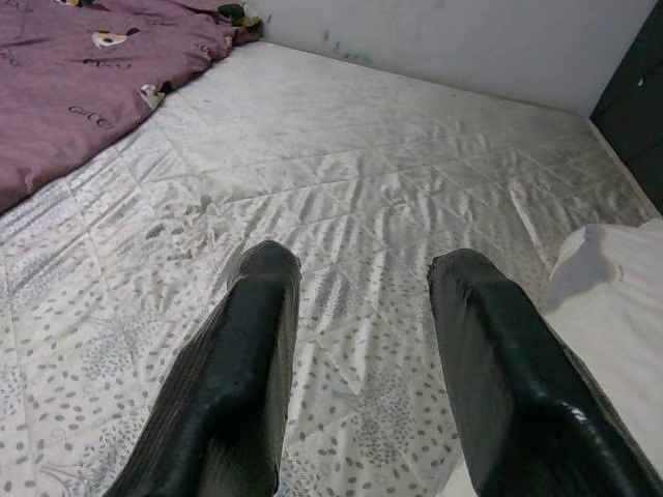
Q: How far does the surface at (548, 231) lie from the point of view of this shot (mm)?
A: Looks like 780 millimetres.
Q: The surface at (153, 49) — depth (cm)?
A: Close to 102.3 centimetres.
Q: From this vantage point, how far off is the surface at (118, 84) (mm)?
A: The depth is 872 millimetres.
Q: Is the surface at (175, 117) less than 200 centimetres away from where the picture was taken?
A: yes
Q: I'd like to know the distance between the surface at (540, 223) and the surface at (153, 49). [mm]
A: Roughly 962 millimetres in a straight line.
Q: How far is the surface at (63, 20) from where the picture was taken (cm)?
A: Its depth is about 107.4 centimetres.
